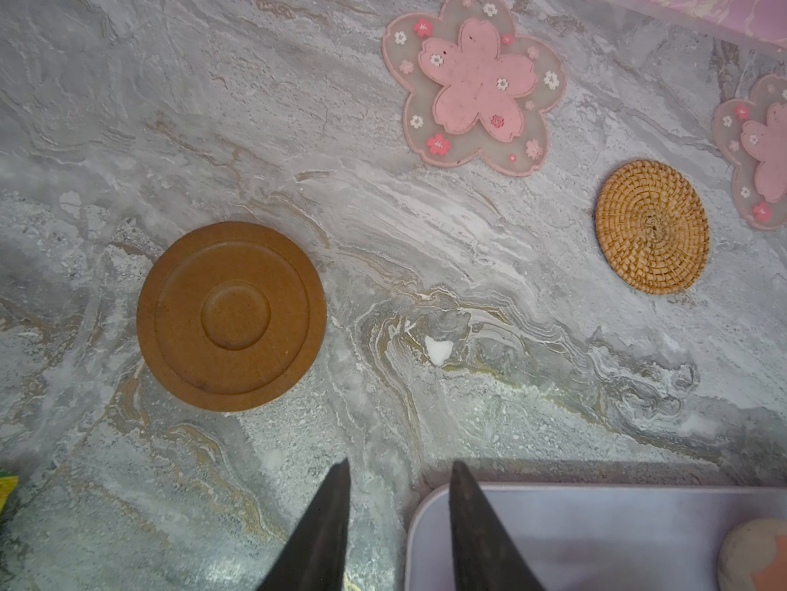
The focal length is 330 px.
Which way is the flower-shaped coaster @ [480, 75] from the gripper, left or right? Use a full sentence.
Relative to the gripper, the flower-shaped coaster @ [480, 75] is on the right.
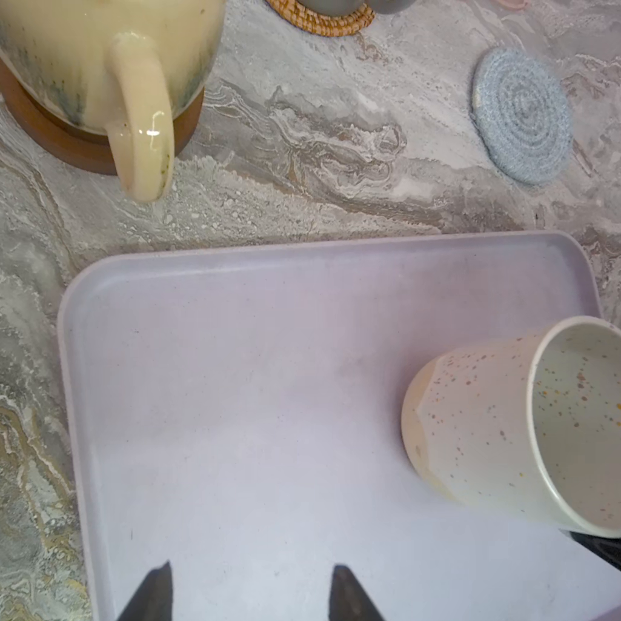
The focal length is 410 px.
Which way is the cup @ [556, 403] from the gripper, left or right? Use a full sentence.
Relative to the gripper, the cup @ [556, 403] is on the right.
